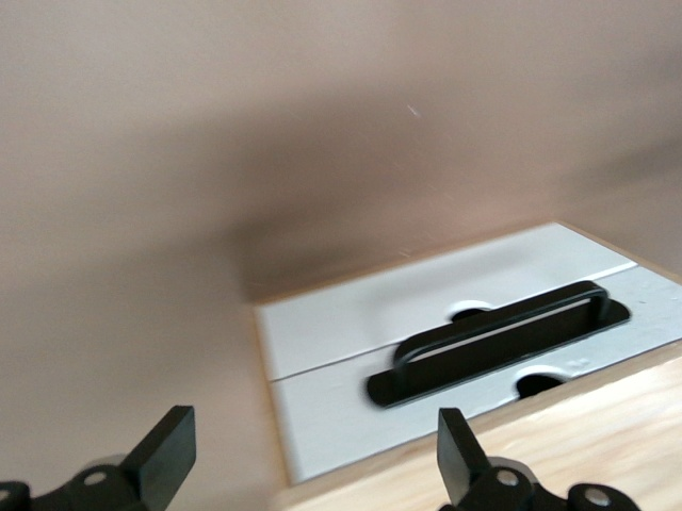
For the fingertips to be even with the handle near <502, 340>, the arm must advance 117 mm.
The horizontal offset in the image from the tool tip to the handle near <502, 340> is 118 mm to the right.
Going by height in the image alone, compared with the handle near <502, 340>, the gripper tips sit lower.
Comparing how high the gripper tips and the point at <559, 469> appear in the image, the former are higher.
